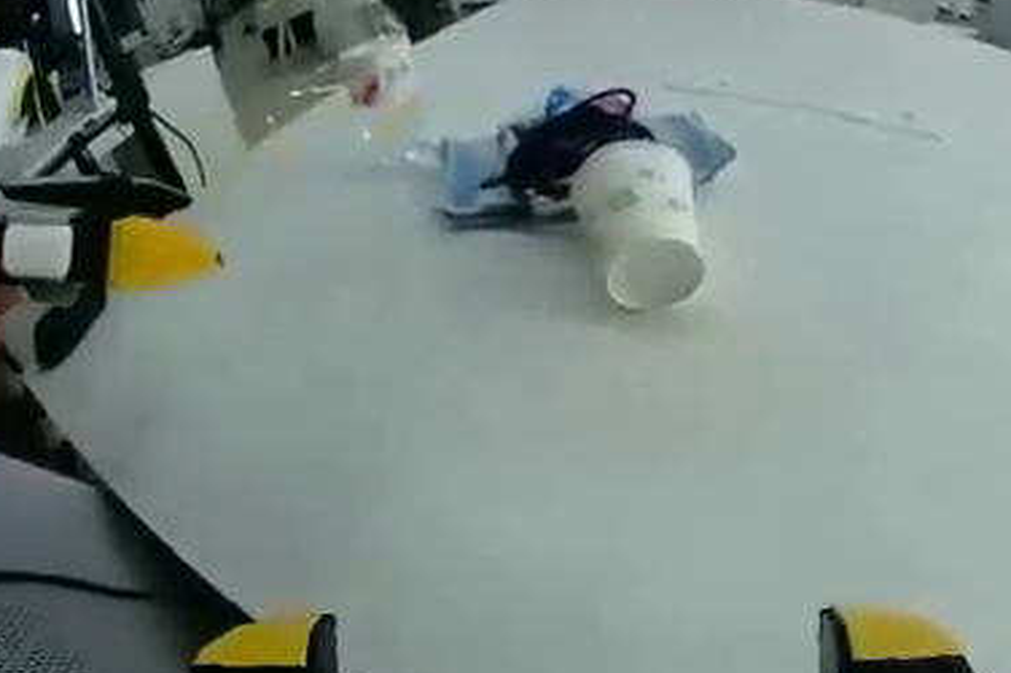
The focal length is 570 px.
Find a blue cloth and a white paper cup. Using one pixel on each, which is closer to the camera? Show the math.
Blue cloth: at (471, 165), depth ≈ 40.7 cm
White paper cup: at (633, 192), depth ≈ 28.4 cm
Comparison: 28.4 < 40.7
Closer: white paper cup
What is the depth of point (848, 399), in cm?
25.3
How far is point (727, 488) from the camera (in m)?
0.231
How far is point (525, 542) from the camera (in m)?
0.225
